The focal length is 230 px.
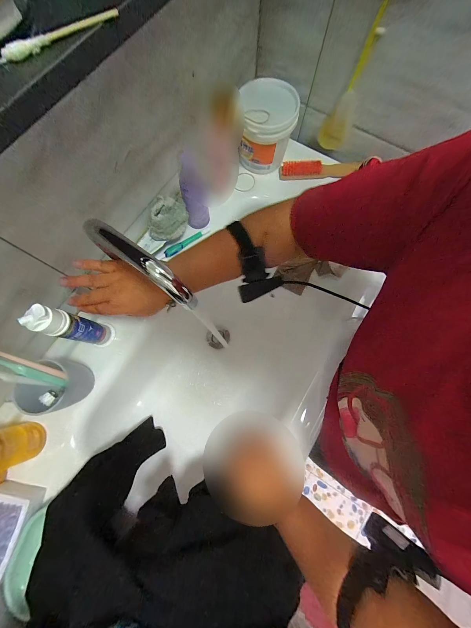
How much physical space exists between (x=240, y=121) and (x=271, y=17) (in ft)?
0.460

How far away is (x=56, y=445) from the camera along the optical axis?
1.393ft

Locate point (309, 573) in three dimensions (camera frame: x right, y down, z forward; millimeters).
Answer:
(87, 306, 271)

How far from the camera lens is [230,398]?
0.563 meters

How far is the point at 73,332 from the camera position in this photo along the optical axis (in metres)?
0.349

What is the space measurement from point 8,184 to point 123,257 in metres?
0.166

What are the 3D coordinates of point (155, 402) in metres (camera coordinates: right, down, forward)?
(-0.184, 0.203, 0.524)

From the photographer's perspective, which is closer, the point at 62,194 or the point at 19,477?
the point at 62,194

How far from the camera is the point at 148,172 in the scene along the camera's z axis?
0.398 metres

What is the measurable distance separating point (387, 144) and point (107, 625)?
83.0 centimetres

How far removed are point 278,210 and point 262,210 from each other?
2.5 cm

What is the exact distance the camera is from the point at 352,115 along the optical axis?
0.455 m

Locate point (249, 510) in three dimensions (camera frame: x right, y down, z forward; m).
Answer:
(0.020, 0.283, 0.331)

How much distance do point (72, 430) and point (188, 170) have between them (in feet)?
1.801

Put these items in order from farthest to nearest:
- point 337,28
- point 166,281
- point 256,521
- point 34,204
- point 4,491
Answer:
1. point 337,28
2. point 4,491
3. point 256,521
4. point 34,204
5. point 166,281

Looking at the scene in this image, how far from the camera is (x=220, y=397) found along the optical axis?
56.2 cm

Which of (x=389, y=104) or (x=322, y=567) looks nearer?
(x=322, y=567)

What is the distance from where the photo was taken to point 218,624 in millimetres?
262

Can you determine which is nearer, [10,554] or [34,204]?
[34,204]

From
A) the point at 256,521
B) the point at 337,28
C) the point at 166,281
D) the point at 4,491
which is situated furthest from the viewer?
the point at 337,28

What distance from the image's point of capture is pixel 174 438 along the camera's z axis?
0.503m

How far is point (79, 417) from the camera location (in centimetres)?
44.6

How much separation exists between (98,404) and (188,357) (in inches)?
8.20
